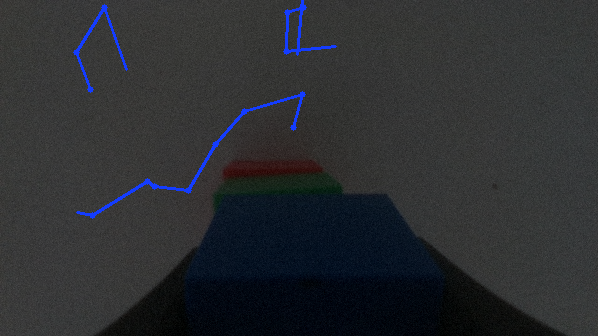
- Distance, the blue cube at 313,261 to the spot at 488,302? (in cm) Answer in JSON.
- {"estimate_cm": 4.5}
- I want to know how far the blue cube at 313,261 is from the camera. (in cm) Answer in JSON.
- {"estimate_cm": 11.2}
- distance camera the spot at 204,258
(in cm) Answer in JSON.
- {"estimate_cm": 10.5}
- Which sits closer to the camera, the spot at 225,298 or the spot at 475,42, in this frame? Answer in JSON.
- {"estimate": "spot at 225,298"}
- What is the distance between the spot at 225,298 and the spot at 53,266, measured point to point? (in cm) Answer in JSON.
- {"estimate_cm": 19.8}
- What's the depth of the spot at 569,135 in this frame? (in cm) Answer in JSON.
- {"estimate_cm": 26.6}
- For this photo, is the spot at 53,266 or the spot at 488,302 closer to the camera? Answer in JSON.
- {"estimate": "spot at 488,302"}
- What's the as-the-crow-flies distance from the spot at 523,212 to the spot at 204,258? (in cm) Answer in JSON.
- {"estimate_cm": 23.0}
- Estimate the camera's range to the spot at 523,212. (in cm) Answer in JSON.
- {"estimate_cm": 26.7}
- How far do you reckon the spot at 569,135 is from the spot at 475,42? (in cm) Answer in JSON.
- {"estimate_cm": 8.4}
